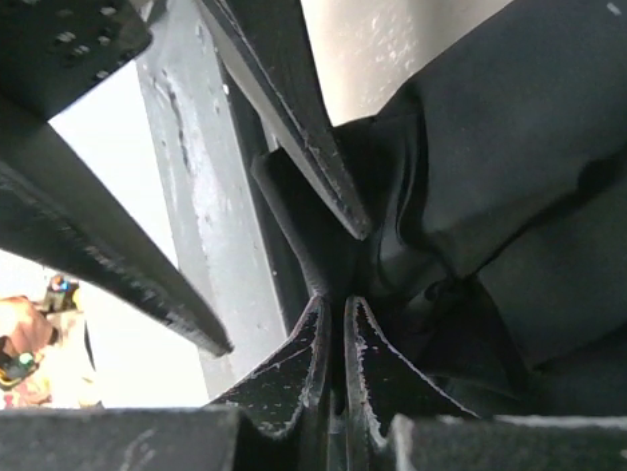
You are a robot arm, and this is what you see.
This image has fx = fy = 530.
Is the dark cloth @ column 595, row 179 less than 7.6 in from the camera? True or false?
true
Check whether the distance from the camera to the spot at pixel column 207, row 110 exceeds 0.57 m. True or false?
false
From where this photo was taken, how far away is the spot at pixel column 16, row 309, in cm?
approximately 83.1 cm
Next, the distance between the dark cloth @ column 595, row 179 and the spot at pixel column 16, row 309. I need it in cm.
approximately 90.2 cm
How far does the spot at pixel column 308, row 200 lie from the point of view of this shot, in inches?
approximately 5.7 in
